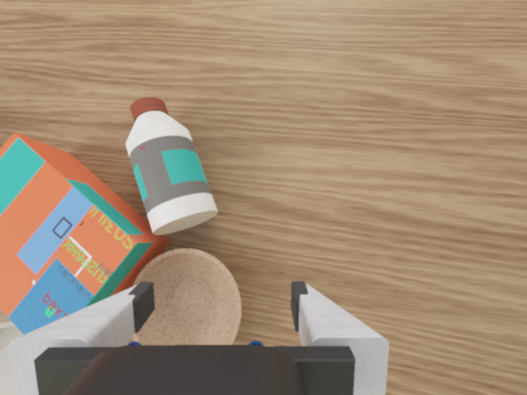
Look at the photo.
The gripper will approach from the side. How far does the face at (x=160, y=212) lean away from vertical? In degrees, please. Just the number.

74

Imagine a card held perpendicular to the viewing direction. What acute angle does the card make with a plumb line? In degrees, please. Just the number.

80

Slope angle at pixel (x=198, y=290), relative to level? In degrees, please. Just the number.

0

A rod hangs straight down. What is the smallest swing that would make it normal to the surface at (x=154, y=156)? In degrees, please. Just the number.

5

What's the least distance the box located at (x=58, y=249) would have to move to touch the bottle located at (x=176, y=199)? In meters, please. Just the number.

0.005

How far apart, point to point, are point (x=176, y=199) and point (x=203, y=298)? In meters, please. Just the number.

0.094

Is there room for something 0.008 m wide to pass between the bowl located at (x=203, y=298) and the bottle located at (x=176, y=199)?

Yes.

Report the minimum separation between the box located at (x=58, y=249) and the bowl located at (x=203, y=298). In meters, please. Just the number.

0.006

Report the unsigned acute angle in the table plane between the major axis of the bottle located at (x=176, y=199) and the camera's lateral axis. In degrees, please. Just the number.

68

